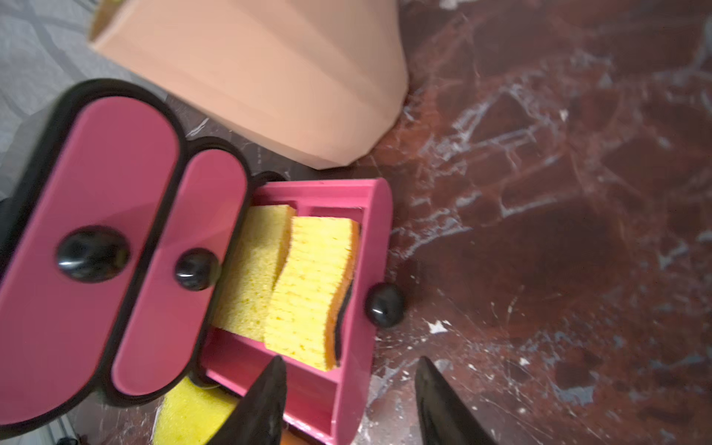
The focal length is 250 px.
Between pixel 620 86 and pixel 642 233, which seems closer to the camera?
pixel 642 233

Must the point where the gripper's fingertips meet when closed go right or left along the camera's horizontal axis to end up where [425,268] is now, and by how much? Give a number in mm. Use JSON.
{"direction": "right", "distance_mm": 60}

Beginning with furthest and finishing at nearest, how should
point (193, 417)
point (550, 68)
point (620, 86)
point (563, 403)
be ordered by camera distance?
1. point (193, 417)
2. point (550, 68)
3. point (620, 86)
4. point (563, 403)

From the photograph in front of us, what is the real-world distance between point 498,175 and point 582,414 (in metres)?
0.139

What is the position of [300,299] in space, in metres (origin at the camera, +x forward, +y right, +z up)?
(0.206, -0.039, -0.057)

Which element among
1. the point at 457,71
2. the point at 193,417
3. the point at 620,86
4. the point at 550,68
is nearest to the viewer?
the point at 620,86

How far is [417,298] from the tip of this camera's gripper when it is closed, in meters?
0.111

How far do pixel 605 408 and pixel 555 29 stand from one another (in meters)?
0.239

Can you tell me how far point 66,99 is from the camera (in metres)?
0.139

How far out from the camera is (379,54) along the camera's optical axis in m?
0.179

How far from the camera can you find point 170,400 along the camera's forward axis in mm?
279

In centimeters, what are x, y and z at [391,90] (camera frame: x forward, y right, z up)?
(21.1, 3.7, 10.5)

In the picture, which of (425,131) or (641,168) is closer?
(641,168)

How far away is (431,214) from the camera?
204 mm

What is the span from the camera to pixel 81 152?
0.459ft

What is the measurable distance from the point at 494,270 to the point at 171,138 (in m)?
0.239

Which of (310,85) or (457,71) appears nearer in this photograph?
(310,85)

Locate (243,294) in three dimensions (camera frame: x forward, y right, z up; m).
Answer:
(0.245, -0.102, -0.064)

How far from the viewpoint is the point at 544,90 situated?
0.608 feet

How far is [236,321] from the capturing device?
0.241 metres

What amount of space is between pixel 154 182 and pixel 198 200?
1.20 inches

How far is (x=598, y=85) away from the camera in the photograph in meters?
0.169

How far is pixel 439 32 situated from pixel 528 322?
0.252 meters

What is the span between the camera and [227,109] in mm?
166

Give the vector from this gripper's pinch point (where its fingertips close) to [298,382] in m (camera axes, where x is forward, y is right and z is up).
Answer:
(0.112, -0.042, -0.072)

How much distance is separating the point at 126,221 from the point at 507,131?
272 mm

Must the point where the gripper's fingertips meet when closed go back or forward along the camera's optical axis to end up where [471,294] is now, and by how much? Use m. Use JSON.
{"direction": "forward", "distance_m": 0.080}
